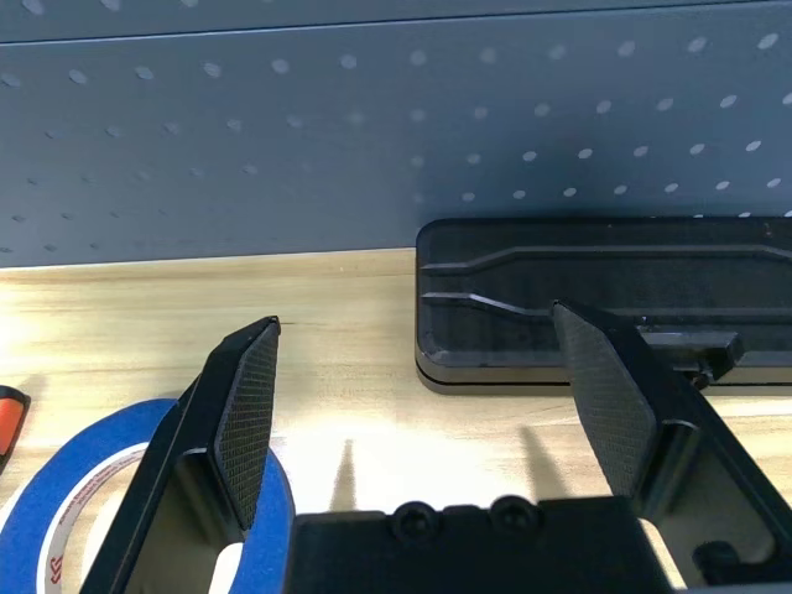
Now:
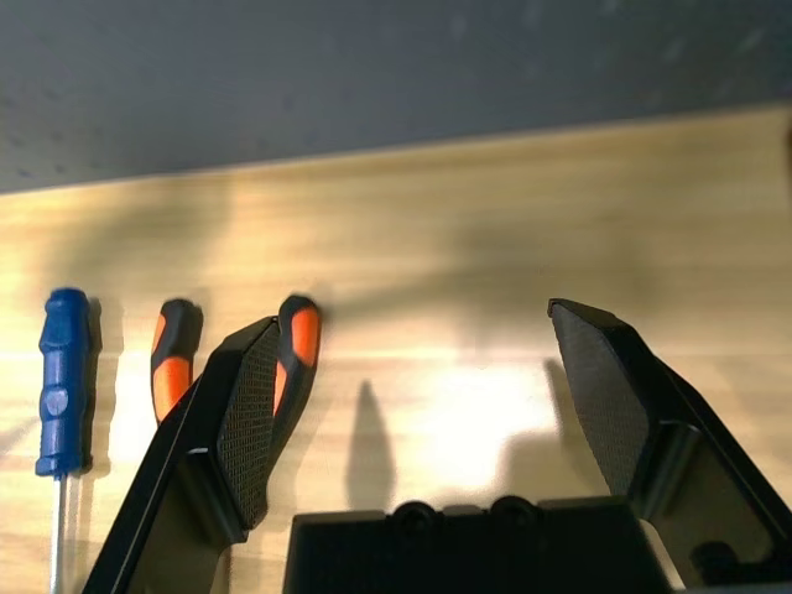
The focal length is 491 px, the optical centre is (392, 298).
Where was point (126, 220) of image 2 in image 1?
out of view
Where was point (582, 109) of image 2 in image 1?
[282, 229]
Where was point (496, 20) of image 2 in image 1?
[184, 160]
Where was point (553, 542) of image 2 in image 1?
on the gripper
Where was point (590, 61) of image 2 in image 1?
[272, 195]
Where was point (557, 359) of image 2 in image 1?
hidden
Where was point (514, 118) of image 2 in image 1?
[229, 232]
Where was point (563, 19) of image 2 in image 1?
[236, 164]
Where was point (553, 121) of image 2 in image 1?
[262, 237]
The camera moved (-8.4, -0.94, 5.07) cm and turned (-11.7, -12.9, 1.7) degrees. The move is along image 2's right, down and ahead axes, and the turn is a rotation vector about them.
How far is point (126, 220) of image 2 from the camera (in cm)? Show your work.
Match in image 1: out of view, so can't triangulate
Depth by eye ~ 26.0 cm
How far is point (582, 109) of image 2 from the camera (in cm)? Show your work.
Match in image 1: (282, 229)
Lens distortion: small
With the camera's turn undone = (282, 229) rotated by (11.7, 12.9, -1.7) degrees = (389, 127)
Shift in x = 389 - 582 = -193 px
Pixels from centre = 389 - 392 = -3 px
Depth = (focal length * move right - pixels from centre * move ahead) / shift = (491 * (-8.4) - (-3) * 5.07) / (-193) = (-4124.4 - (-15.21)) / (-193) = -4109.19 / (-193) = 21.3 cm
